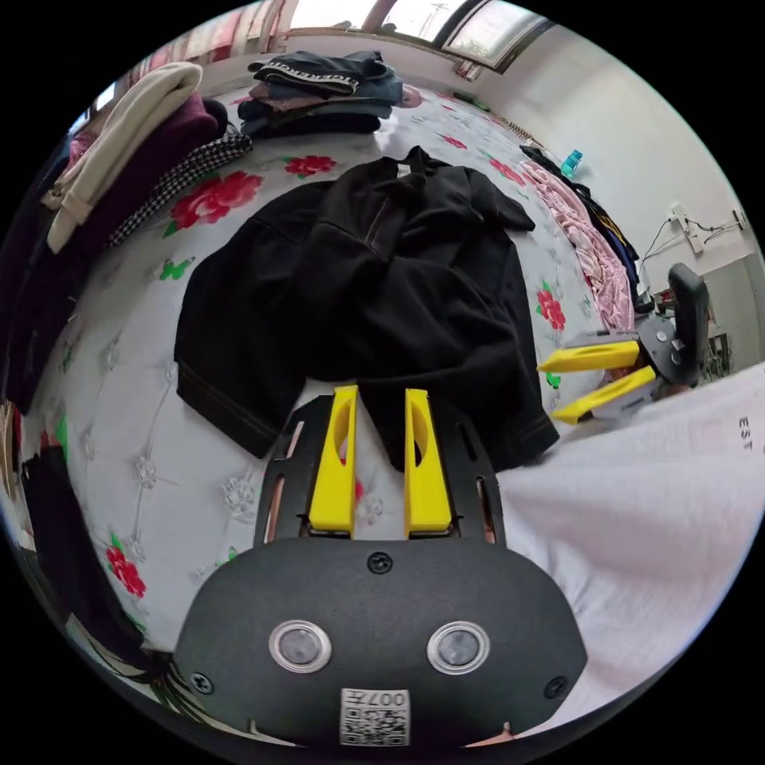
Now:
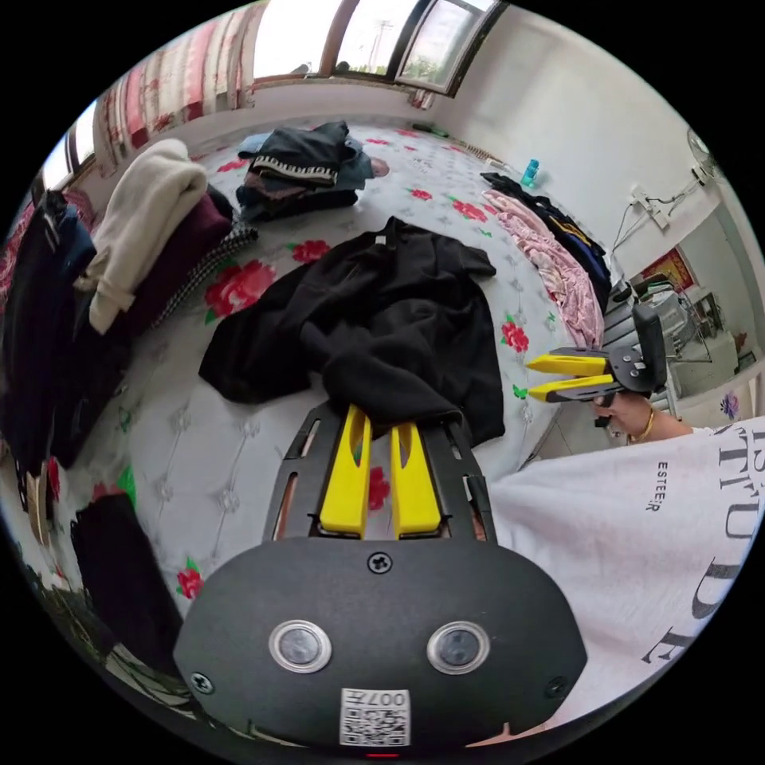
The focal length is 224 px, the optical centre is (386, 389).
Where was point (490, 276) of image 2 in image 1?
[526, 232]
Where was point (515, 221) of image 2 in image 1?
[555, 195]
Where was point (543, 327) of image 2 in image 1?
[579, 309]
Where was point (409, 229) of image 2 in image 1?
[436, 163]
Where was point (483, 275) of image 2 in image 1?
[518, 230]
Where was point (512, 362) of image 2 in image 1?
[547, 339]
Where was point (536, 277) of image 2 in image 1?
[573, 256]
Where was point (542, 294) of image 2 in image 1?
[578, 275]
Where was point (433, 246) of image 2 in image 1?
[466, 177]
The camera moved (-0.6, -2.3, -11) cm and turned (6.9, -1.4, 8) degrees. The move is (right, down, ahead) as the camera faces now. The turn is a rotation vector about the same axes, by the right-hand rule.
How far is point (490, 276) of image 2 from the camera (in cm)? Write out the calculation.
Same point in image 1: (526, 232)
Lens distortion: too large to triangulate
Depth by eye ≈ 46.4 cm
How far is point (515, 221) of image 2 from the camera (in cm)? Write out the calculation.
Same point in image 1: (555, 195)
Lens distortion: too large to triangulate
Depth by eye ≈ 59.7 cm
